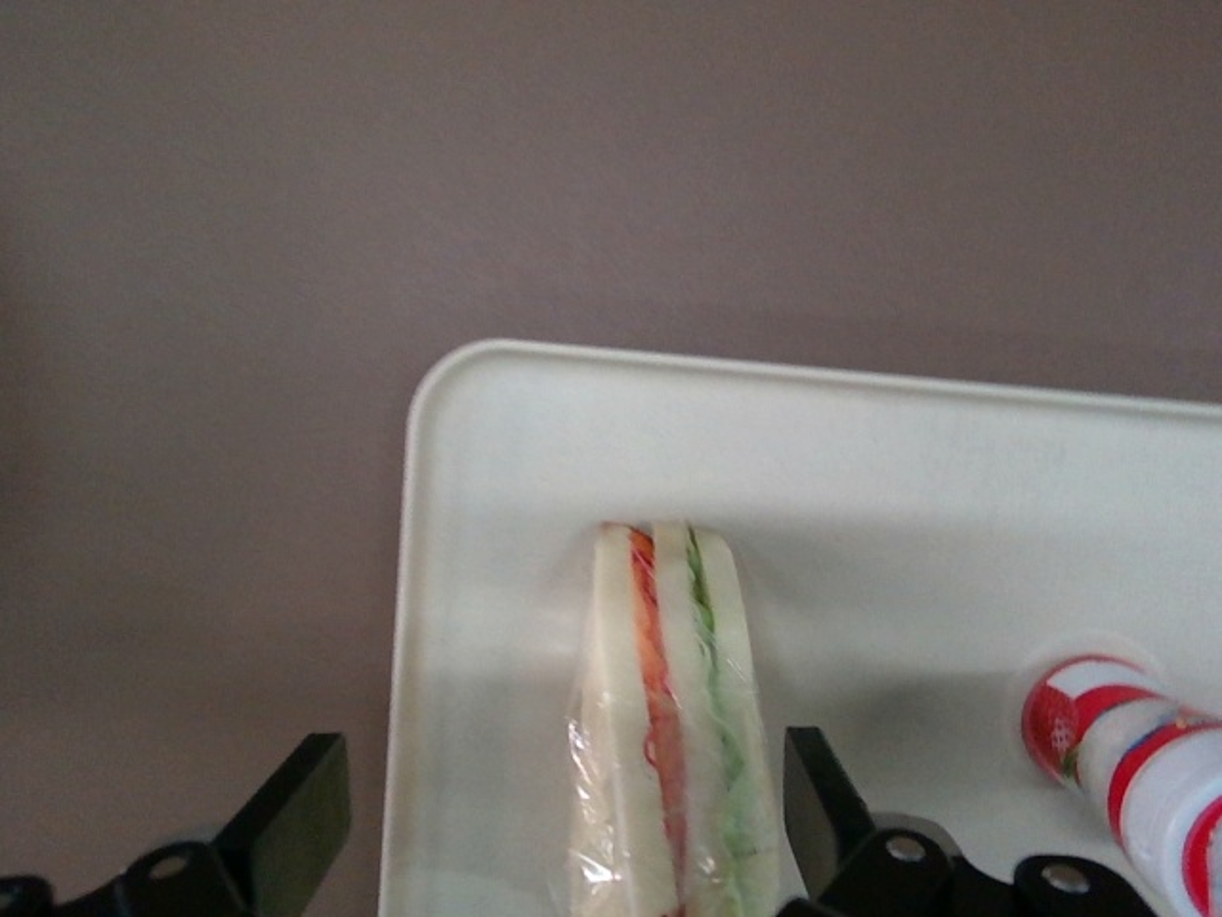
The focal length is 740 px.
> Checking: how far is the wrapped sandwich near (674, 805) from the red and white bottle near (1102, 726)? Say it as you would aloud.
Fourteen centimetres.
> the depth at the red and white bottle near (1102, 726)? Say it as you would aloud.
Twenty-three centimetres.
